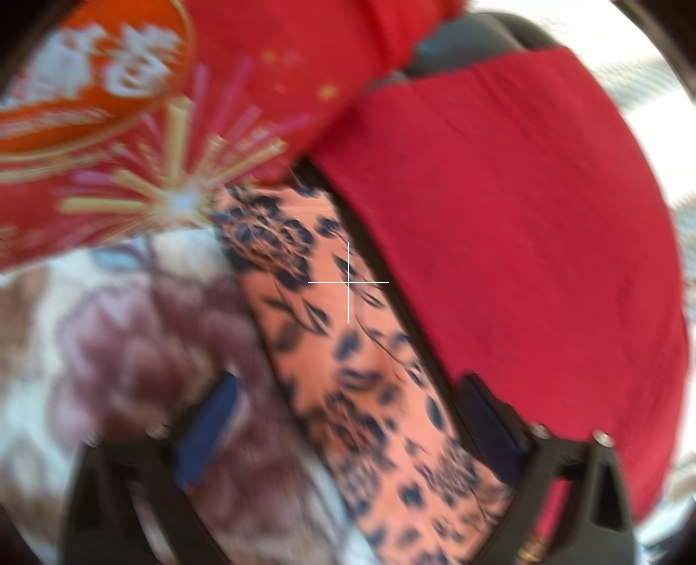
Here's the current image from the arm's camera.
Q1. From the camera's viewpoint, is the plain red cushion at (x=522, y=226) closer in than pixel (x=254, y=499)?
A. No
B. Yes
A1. A.

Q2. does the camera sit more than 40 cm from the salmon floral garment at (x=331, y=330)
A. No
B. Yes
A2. A.

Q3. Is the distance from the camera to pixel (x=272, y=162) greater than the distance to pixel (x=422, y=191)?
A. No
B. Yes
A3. A.

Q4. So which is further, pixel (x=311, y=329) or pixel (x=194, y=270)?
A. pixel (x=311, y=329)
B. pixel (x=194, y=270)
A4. A.

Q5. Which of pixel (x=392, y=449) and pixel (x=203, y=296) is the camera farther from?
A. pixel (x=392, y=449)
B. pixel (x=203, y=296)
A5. A.

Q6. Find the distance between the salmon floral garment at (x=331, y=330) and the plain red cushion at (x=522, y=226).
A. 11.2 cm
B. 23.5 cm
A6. B.

